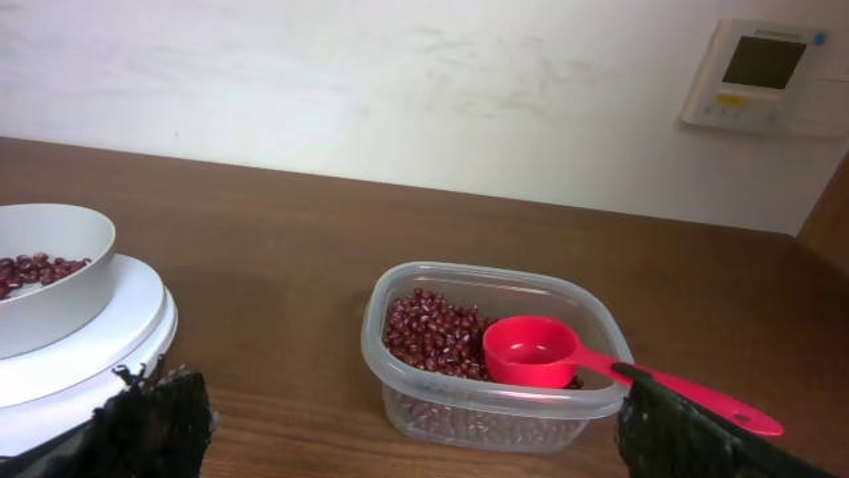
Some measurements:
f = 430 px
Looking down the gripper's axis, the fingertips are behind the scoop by 15.9 cm.
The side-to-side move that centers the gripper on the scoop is 7.5 cm to the right.
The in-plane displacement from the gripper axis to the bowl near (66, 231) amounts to 25.3 cm to the left and 5.0 cm down.
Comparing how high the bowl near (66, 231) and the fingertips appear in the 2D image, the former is higher.
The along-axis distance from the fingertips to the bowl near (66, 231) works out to 20.4 cm.
